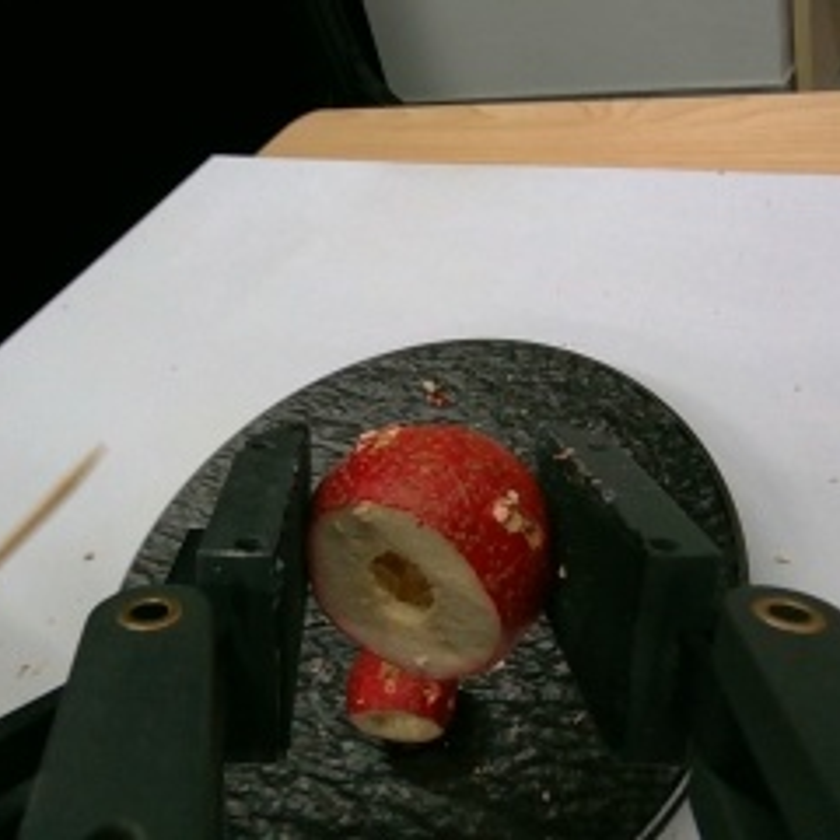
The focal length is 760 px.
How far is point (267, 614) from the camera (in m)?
0.072
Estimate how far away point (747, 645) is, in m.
0.061
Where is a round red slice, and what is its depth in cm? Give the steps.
Pixel: (425, 544)
Opposite edges: (430, 425), (430, 677)
Apparent size = 677 - 425 = 252 px
True size ≈ 3.1 cm
Depth = focal length · true size / apparent size = 760 · 3.1 / 252 = 9.3 cm
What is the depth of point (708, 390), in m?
0.259
